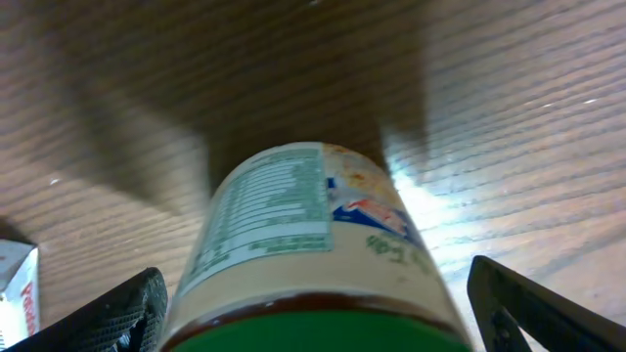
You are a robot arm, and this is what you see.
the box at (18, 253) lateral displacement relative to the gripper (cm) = 11 left
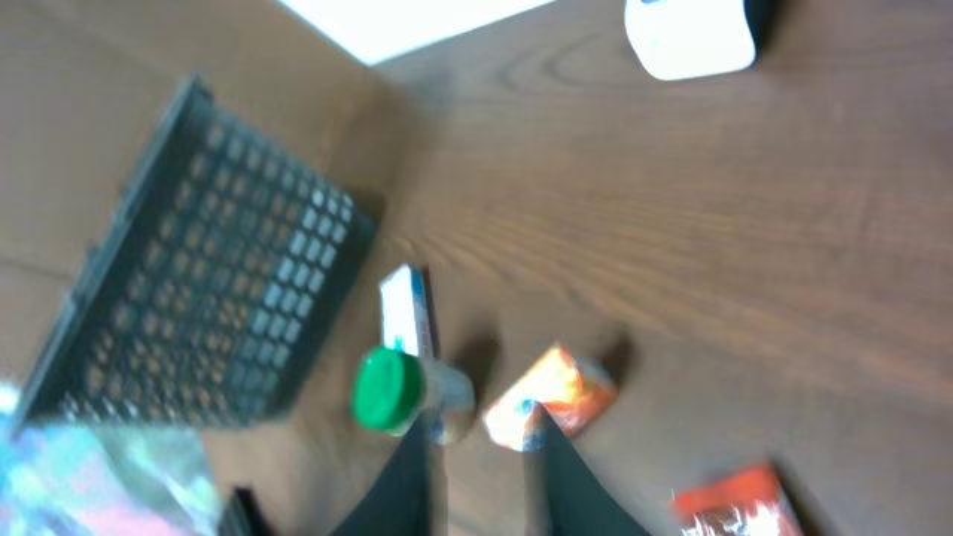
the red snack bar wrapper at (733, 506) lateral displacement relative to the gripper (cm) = 13 right
